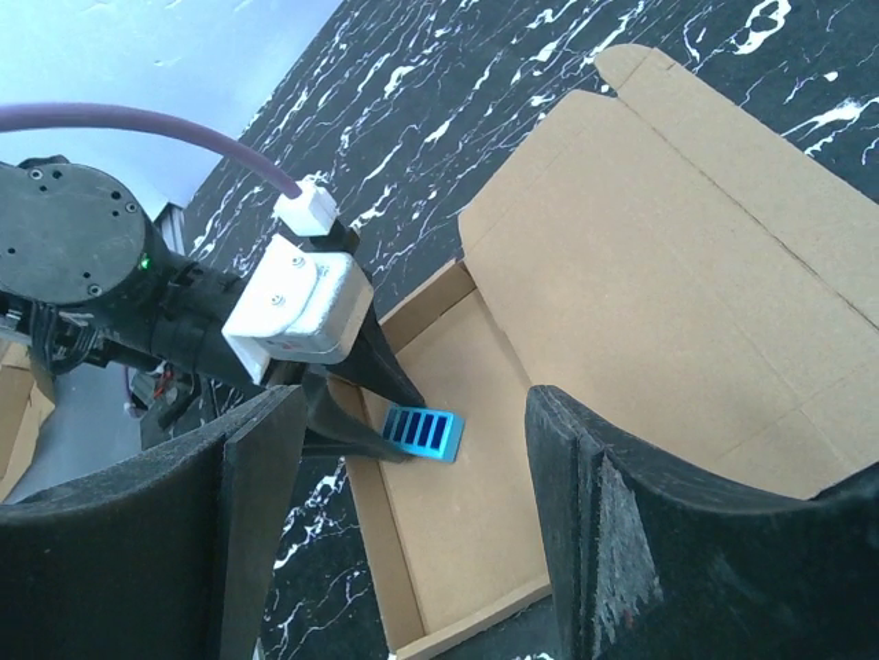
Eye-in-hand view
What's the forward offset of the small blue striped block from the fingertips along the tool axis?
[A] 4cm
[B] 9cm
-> B
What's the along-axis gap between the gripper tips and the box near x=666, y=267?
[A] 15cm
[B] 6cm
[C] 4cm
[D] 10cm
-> D
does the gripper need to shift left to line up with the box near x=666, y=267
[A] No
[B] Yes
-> A
